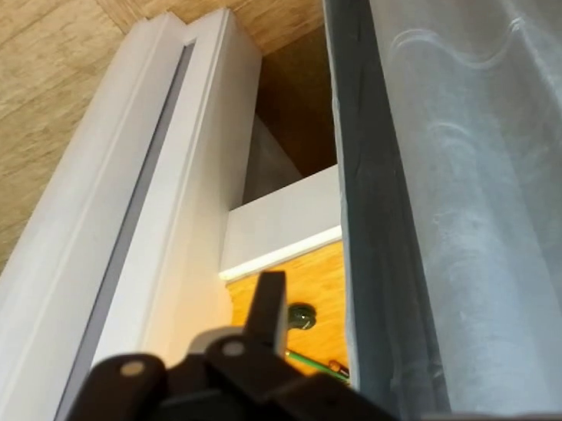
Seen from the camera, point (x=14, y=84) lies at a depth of 59.0 inches.
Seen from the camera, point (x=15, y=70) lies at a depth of 57.9 inches.
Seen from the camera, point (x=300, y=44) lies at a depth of 52.5 inches.
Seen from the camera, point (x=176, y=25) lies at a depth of 51.4 inches.
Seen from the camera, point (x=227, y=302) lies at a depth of 31.2 inches.
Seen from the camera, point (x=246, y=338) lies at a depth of 4.8 inches.
